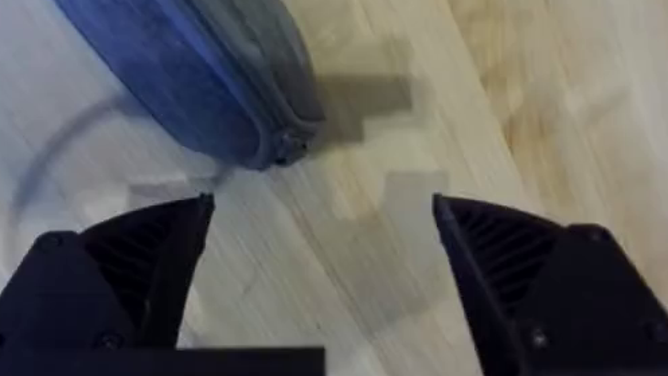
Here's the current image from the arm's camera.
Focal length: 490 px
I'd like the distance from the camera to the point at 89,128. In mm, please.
248 mm

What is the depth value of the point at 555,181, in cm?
32.7 cm

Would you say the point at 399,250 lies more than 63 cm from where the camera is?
No

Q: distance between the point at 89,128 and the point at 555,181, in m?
0.284 m

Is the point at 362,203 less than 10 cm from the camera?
No

